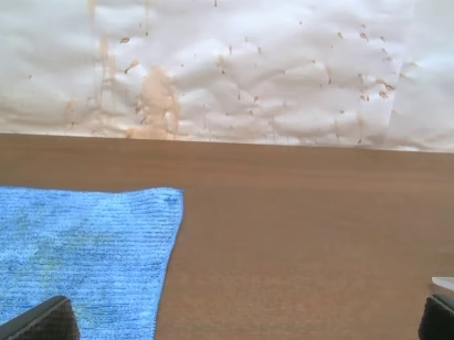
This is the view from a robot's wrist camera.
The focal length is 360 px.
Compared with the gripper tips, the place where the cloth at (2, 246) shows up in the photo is higher.
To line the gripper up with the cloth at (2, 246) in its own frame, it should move 252 millimeters to the left and 140 millimeters down.
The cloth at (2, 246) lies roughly 354 millimeters from the fingertips.
